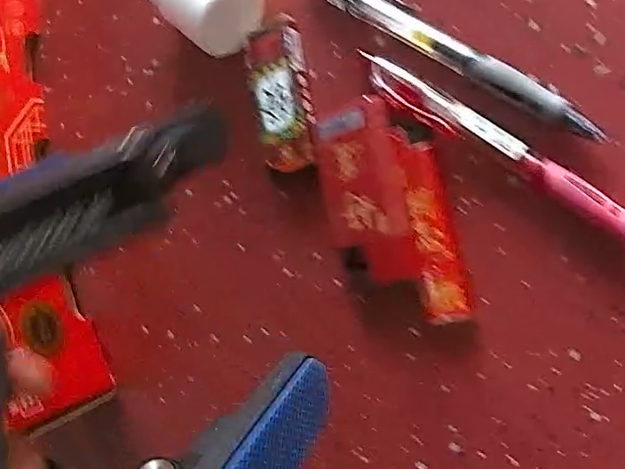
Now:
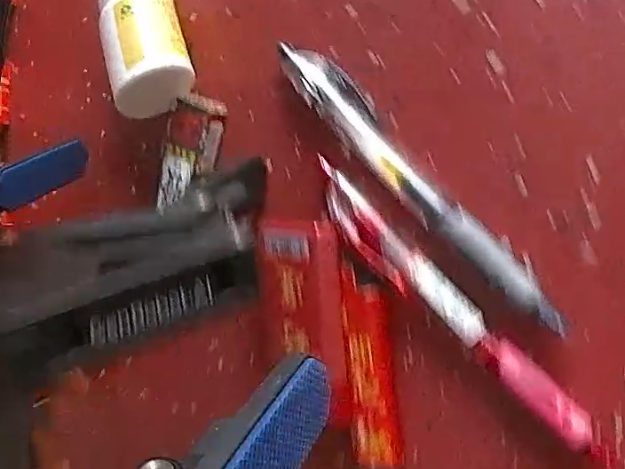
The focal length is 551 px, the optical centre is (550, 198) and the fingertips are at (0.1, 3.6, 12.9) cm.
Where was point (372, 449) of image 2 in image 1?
[442, 299]
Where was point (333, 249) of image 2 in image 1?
[384, 116]
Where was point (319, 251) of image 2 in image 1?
[371, 121]
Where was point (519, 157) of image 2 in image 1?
[529, 6]
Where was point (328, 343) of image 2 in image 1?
[389, 202]
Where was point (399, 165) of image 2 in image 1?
[430, 32]
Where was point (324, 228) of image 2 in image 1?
[373, 102]
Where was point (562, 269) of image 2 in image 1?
[582, 84]
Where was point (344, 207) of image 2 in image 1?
[386, 80]
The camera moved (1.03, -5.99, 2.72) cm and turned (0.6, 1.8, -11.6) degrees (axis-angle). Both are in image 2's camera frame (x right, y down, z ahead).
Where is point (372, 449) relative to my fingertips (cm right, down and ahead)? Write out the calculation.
Same point in image 1: (442, 299)
Lens distortion: too large to triangulate
Depth by eye ≈ 18.0 cm
Right of the camera ≈ -6.5 cm
Down from the camera ≈ 9.2 cm
Offset = (right, down, depth) - fingertips = (-6.5, 9.2, 18.0) - (0.1, 3.6, 12.9) = (-6.6, 5.6, 5.1) cm
Would the fingertips close on that exact spot? no
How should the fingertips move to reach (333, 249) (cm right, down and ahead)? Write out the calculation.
Same point in image 1: (384, 116)
Lens distortion: noticeable, but triangulation still works here
Corrected for the turn = (384, 116) rotated by (-0.6, -1.8, 11.6) degrees = (385, 87)
Disparity in y = 87 - 249 = -162 px
Pixels from centre = 87 - 198 = -111 px
Depth = (focal length * move down - pixels from centre * move ahead) / disparity = (551 * (-5.99) - (-111) * 2.72) / (-162) = (-3300.49 - (-301.92)) / (-162) = -2998.57 / (-162) = 18.5 cm
Right of the camera ≈ -7.7 cm
Down from the camera ≈ 1.8 cm
Offset = (right, down, depth) - fingertips = (-7.7, 1.8, 18.5) - (0.1, 3.6, 12.9) = (-7.8, -1.8, 5.6) cm
Would the fingertips close on that exact spot? no
